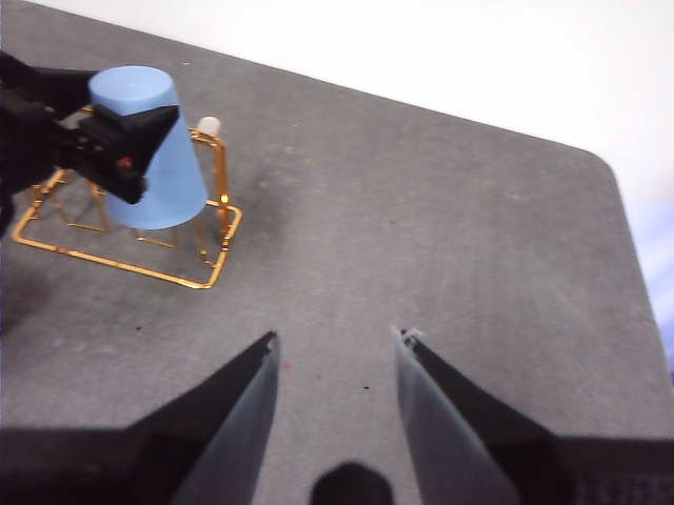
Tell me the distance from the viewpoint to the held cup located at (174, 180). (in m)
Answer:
In this image, the depth of the held cup located at (174, 180) is roughly 0.392m.
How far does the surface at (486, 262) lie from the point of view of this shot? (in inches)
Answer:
Relative to the camera, the surface at (486, 262) sits at a depth of 25.4in.
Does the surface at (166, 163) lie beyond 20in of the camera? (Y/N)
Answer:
N
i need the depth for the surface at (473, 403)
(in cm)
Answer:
The surface at (473, 403) has a depth from the camera of 9.1cm.
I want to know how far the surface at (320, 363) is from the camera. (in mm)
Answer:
The surface at (320, 363) lies at roughly 512mm from the camera.
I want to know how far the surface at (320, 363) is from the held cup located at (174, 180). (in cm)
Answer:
Taking depth into account, the surface at (320, 363) and the held cup located at (174, 180) are 24.5cm apart.
